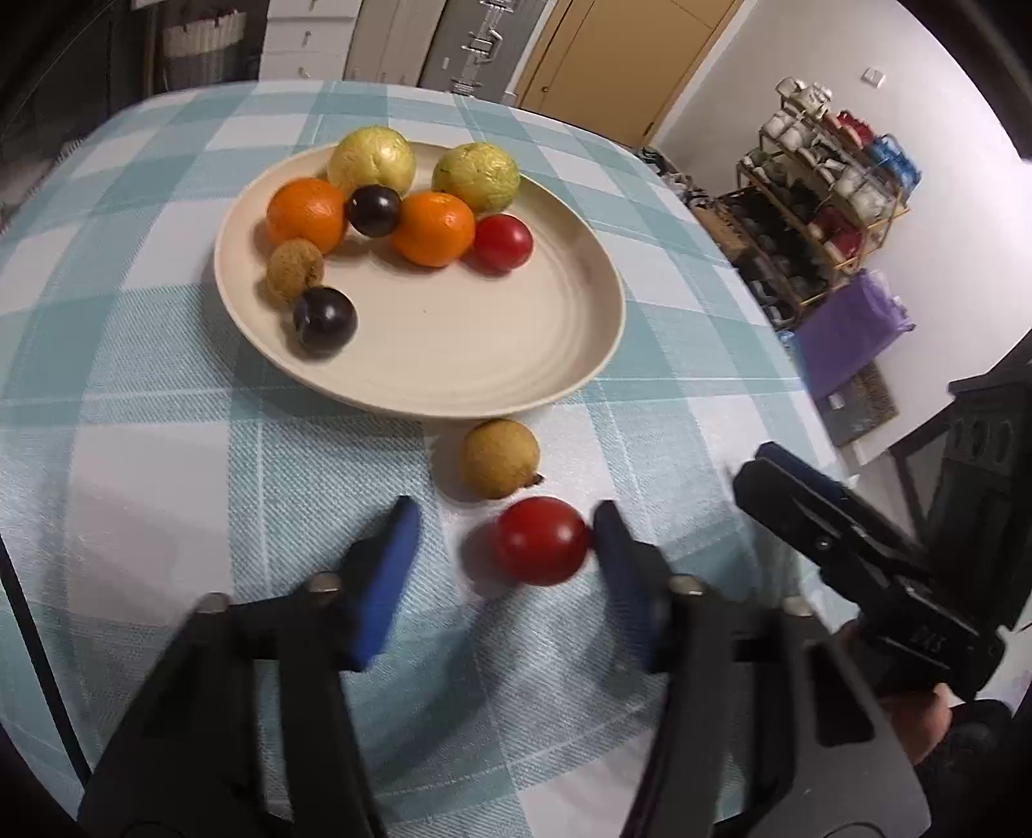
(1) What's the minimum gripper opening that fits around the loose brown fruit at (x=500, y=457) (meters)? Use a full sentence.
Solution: The true width of the loose brown fruit at (x=500, y=457) is 0.027 meters.
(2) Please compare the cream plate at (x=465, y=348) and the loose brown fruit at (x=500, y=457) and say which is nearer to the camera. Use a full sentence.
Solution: Of the cream plate at (x=465, y=348) and the loose brown fruit at (x=500, y=457), the lower depth value goes to the loose brown fruit.
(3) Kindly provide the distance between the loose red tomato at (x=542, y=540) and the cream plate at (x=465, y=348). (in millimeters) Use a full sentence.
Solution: The distance from the loose red tomato at (x=542, y=540) to the cream plate at (x=465, y=348) is 88 millimeters.
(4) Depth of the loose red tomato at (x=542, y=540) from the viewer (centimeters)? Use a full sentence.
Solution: The z-distance from the camera to the loose red tomato at (x=542, y=540) is 11.1 centimeters.
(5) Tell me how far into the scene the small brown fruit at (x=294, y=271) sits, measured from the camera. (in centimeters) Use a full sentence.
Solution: The depth of the small brown fruit at (x=294, y=271) is 12.7 centimeters.
